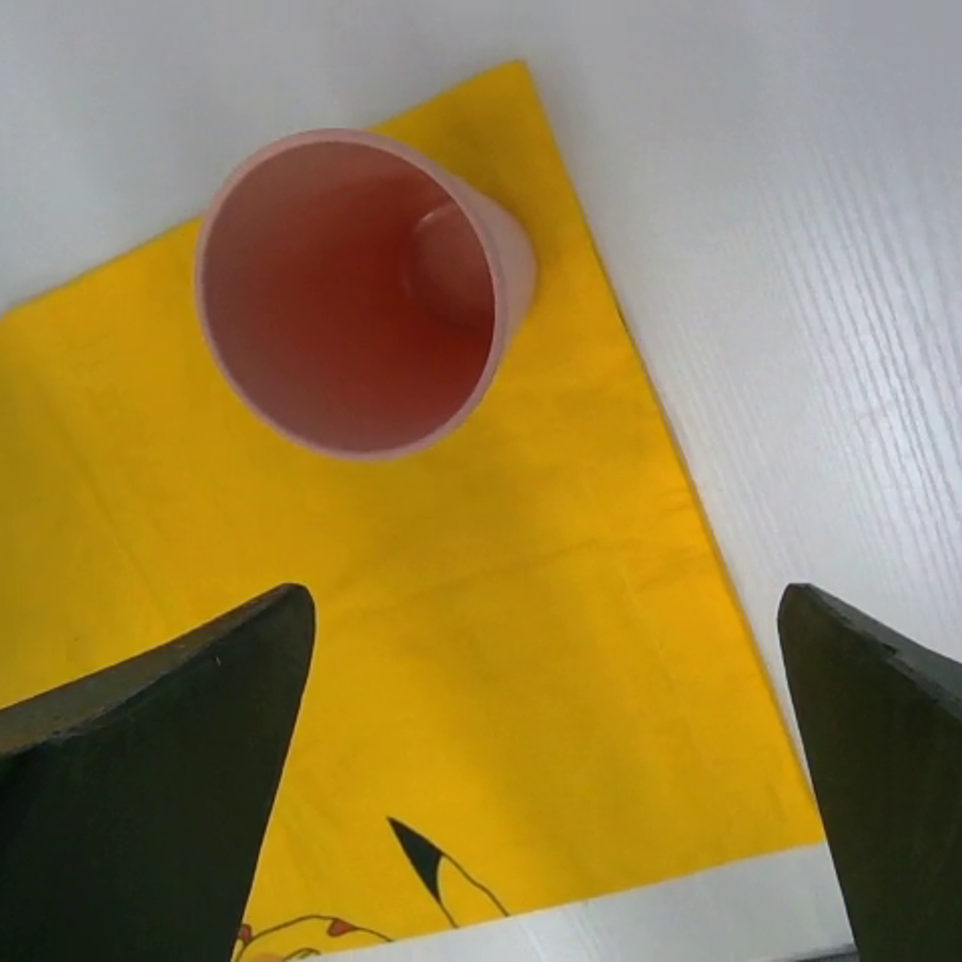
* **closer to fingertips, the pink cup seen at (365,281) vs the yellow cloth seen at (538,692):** pink cup
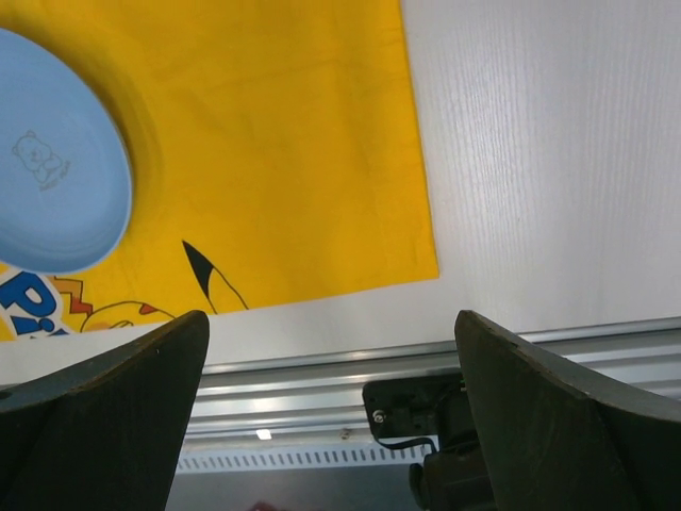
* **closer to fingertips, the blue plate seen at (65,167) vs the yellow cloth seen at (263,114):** yellow cloth
